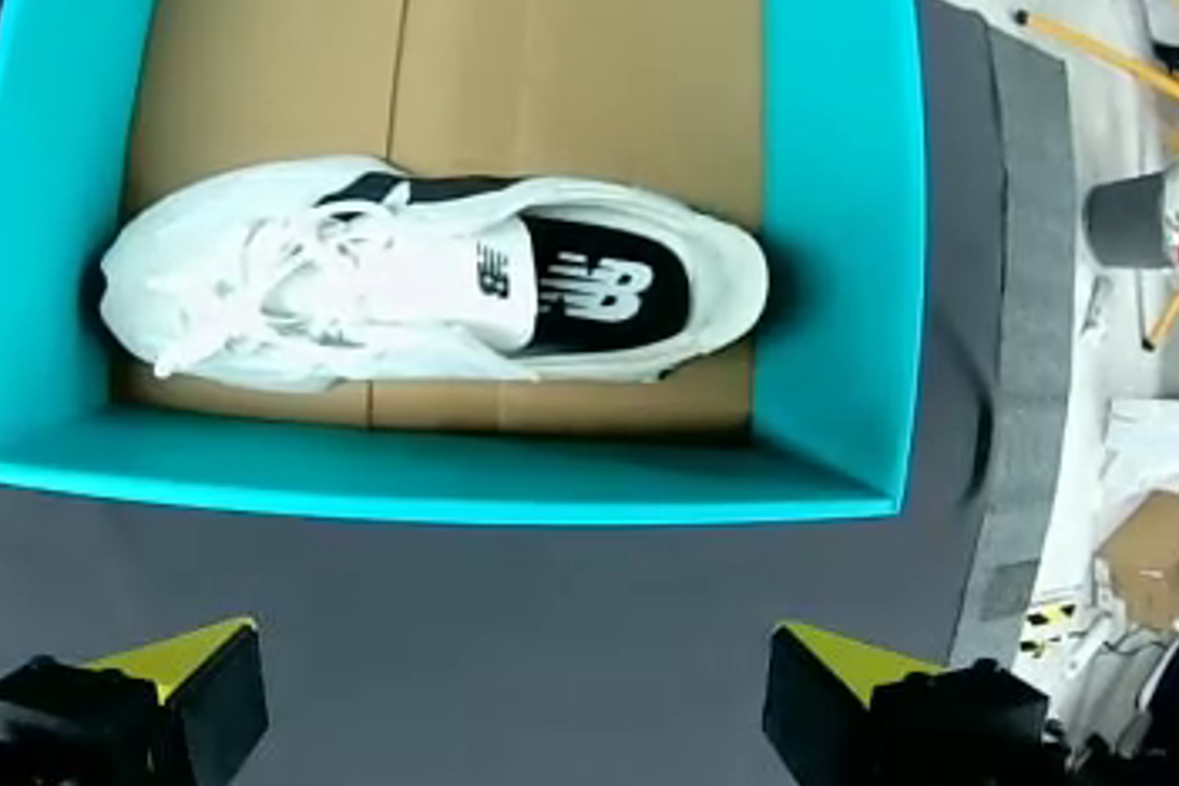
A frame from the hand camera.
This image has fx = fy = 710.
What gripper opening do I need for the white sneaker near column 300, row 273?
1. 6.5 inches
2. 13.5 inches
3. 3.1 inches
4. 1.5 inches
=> 3
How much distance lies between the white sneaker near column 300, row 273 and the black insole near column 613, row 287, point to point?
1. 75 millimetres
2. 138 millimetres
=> 2
